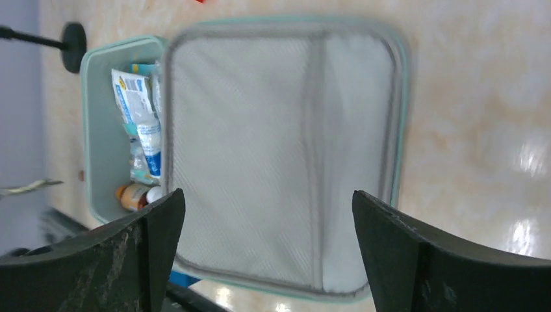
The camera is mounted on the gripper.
How far would I have to move to get from pixel x=215, y=86 to pixel x=420, y=213 in a straight line?
(1) 11.5 cm
(2) 21.5 cm
-> 2
How far would I have to move to get from pixel x=268, y=96 to pixel x=356, y=134 in a straight line?
(1) 15.5 cm
(2) 8.5 cm
-> 2
How far would I have to move to get from pixel x=381, y=268 to pixel x=274, y=272 in a straight line?
(1) 11.0 cm
(2) 18.2 cm
-> 2
Less than 14 cm from the camera: is that where pixel x=268, y=96 is?
(1) Yes
(2) No
-> 2
